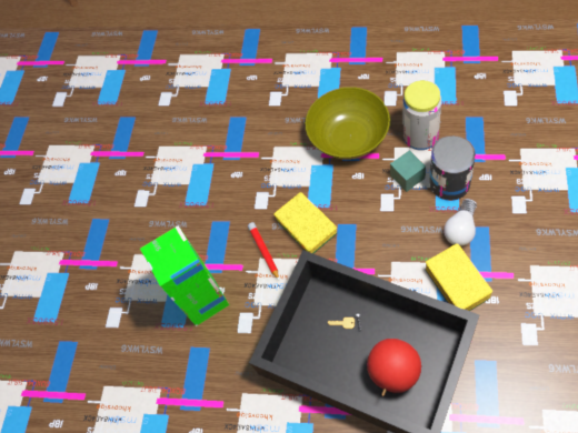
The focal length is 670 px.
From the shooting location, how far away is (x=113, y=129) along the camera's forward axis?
4.521ft

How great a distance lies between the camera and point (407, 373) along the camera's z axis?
3.275ft

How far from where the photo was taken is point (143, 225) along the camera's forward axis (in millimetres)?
1266

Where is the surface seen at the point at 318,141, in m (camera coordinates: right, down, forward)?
(0.056, -0.143, 1.262)

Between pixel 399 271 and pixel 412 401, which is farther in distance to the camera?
pixel 399 271

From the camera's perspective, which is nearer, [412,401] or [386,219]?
[412,401]

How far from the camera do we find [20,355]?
3.902 feet

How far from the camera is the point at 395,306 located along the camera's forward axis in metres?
1.119

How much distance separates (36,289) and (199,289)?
0.363m

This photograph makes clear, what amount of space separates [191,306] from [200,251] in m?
0.152

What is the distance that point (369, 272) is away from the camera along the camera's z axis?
1.157 metres

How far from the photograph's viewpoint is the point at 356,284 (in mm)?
1105

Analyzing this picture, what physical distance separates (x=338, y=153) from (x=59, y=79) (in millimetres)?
650

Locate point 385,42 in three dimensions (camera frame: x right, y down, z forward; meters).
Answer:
(0.202, -0.365, 1.375)

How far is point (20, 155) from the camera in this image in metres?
1.383

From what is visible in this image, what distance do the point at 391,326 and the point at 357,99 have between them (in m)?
0.447

